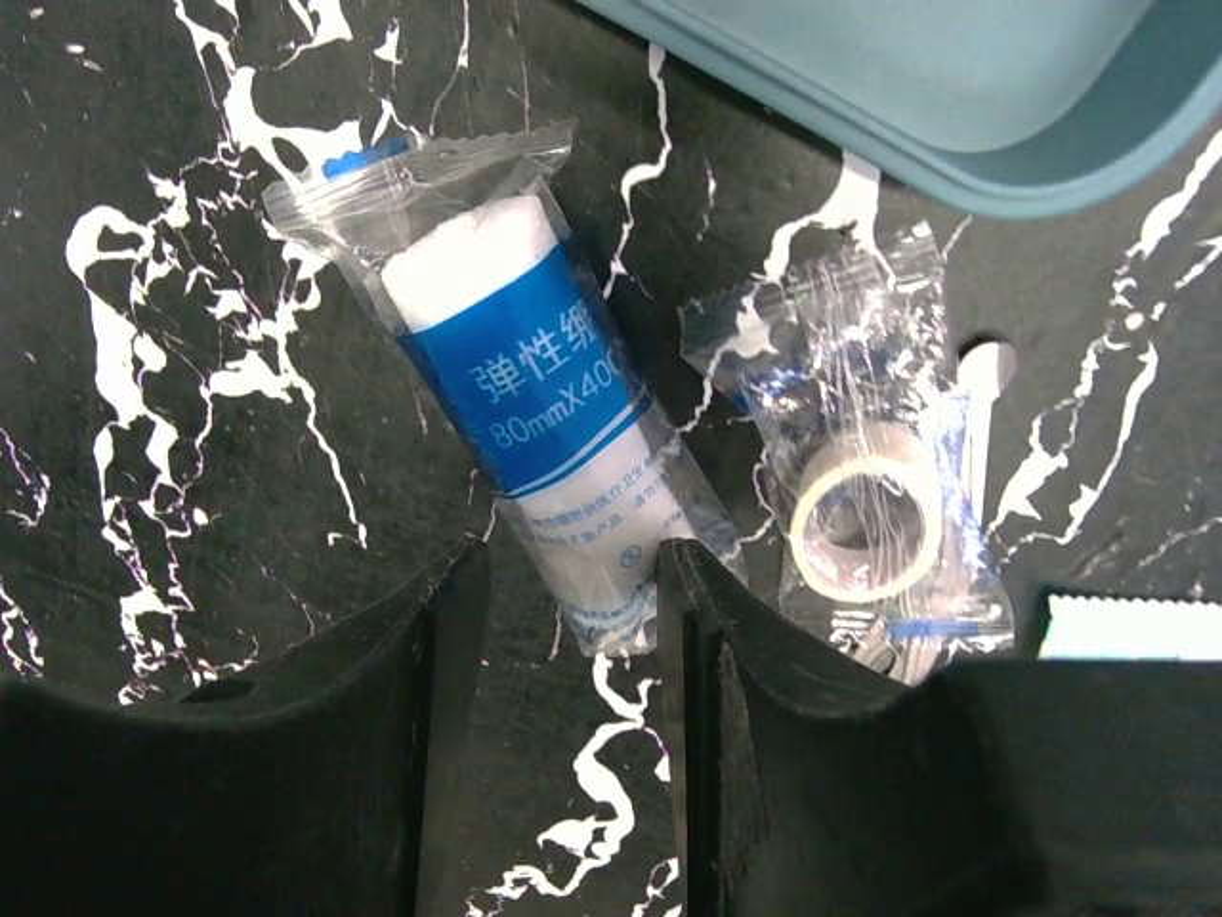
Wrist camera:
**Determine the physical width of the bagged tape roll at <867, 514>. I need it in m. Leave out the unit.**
0.027

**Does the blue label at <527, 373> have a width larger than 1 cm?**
yes

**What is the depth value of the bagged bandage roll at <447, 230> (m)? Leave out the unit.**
0.116

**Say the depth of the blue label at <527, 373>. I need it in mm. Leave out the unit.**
122

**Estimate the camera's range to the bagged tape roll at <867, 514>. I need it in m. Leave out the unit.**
0.143

